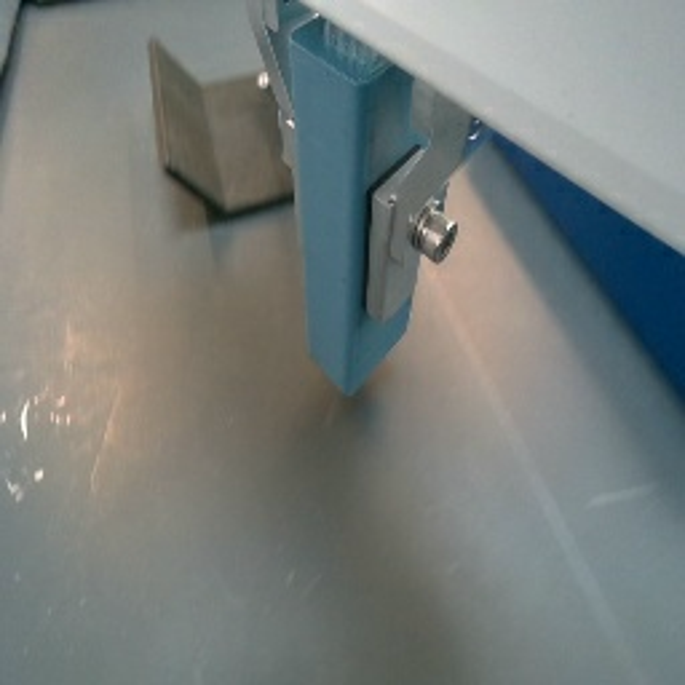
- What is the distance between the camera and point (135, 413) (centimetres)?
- Approx. 19.1 centimetres.
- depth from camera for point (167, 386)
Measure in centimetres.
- Approx. 19.8 centimetres.
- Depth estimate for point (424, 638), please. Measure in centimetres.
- Approx. 14.7 centimetres.
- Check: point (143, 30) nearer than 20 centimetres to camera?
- No.
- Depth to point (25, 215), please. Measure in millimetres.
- Approx. 258 millimetres.
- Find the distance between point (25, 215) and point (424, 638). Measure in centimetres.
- Approx. 28.6 centimetres.
